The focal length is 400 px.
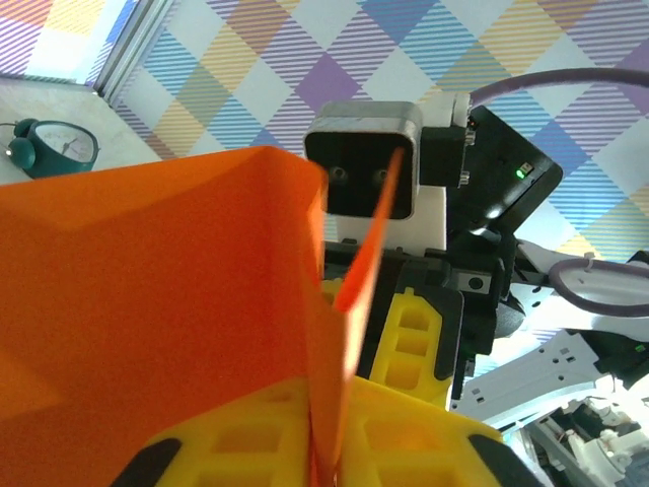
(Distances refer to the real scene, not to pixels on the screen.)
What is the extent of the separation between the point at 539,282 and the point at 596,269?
0.066m

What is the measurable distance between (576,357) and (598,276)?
0.141 m

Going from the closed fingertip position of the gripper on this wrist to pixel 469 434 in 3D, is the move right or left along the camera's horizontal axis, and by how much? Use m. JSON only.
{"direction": "right", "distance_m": 0.023}

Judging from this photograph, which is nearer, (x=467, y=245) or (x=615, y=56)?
(x=467, y=245)

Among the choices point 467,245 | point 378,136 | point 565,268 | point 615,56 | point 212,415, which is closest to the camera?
point 212,415

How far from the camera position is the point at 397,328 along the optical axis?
0.142m

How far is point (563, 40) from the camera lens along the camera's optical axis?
1.961 ft

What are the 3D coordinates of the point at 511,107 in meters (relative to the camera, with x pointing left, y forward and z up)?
(-0.316, 0.647, 0.226)

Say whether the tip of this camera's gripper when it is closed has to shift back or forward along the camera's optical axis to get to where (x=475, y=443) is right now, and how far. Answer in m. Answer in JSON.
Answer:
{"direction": "back", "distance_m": 0.032}

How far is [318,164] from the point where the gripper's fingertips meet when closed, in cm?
9.4

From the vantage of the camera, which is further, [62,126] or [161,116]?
[161,116]

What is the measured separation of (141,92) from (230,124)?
0.204 m

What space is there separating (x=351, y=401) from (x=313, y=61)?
713 mm

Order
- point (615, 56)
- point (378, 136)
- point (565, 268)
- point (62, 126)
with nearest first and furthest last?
point (378, 136)
point (565, 268)
point (62, 126)
point (615, 56)

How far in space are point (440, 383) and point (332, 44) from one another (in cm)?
67.6

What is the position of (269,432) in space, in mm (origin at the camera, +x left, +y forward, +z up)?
(9, 69, -33)

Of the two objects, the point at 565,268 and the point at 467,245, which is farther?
the point at 565,268

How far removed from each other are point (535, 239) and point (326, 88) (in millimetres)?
457

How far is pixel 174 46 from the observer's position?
2.467 ft

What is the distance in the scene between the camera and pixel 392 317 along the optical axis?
0.480 ft

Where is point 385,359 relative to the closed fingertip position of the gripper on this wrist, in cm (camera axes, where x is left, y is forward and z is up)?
(-2.1, 3.9, -0.3)

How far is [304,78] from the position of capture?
2.323ft

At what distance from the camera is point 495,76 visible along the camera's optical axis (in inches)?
24.93

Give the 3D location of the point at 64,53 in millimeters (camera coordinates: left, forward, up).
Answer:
(434, 672, 327)

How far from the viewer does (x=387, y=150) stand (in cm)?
14.5

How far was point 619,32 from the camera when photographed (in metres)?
0.580

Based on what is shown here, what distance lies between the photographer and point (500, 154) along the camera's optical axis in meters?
0.213
